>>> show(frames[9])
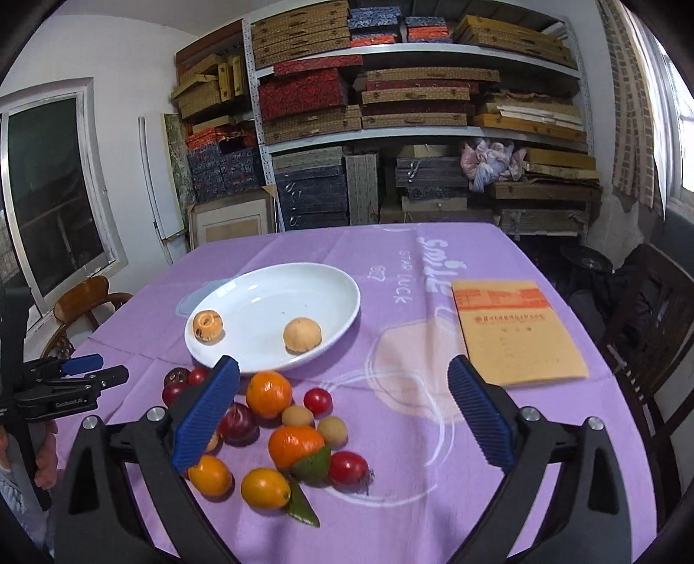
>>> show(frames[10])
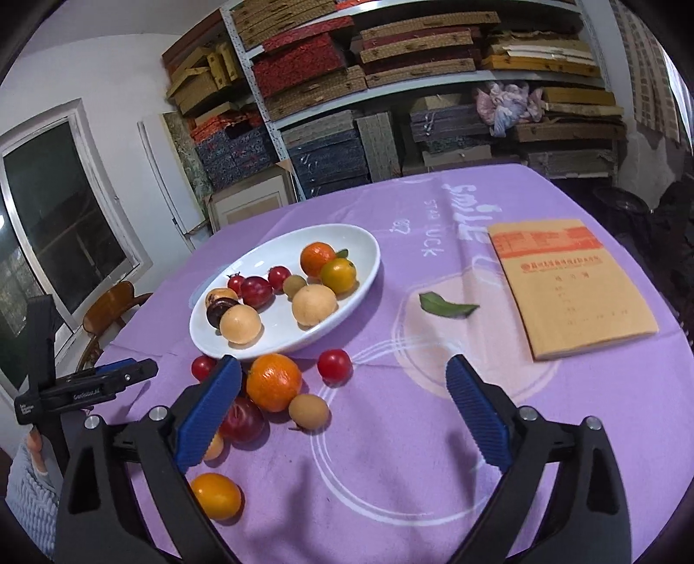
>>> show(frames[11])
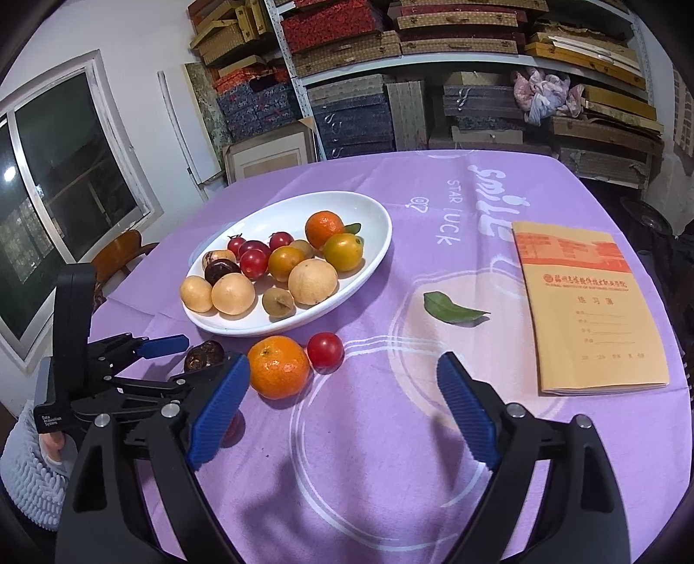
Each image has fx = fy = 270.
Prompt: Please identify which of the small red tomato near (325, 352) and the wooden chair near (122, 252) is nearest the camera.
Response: small red tomato

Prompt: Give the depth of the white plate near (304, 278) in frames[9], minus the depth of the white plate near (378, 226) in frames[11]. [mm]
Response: 167

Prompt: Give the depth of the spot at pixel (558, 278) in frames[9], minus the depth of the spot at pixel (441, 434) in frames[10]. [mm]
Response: 1094

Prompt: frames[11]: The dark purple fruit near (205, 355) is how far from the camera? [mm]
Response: 210

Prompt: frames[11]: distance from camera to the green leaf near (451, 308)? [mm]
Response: 208

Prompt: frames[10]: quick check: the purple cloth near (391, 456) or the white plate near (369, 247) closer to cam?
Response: purple cloth

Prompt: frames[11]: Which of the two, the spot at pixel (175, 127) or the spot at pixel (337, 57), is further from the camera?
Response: spot at pixel (175, 127)

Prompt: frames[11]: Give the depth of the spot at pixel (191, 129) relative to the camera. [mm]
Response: 1211

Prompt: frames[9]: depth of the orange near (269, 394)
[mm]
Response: 225

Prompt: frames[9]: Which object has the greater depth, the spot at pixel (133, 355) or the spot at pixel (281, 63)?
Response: spot at pixel (281, 63)

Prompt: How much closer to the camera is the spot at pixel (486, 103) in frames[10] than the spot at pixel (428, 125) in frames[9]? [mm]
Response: 205

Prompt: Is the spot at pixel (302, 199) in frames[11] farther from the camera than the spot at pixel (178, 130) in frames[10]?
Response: No.

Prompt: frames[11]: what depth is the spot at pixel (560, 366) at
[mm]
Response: 136

